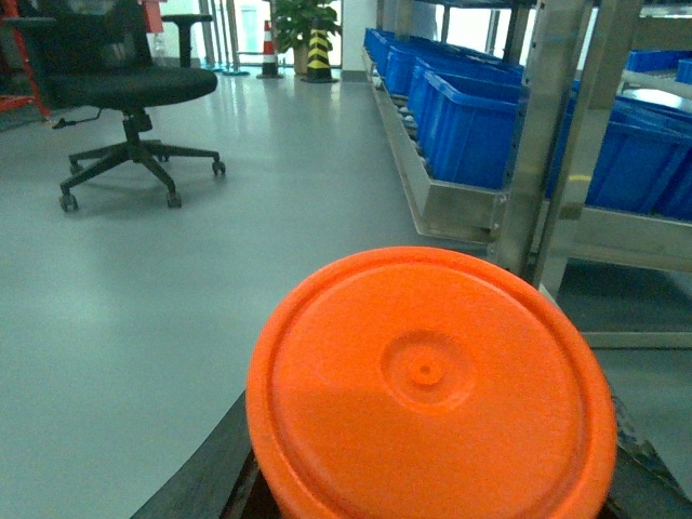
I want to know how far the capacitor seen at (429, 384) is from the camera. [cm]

6.3 cm

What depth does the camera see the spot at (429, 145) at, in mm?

951 mm

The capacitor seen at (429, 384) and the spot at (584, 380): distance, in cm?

2.3 cm

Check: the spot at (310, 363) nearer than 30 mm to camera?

no

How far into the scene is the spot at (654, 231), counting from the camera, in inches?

33.3 in

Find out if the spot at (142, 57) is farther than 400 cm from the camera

no

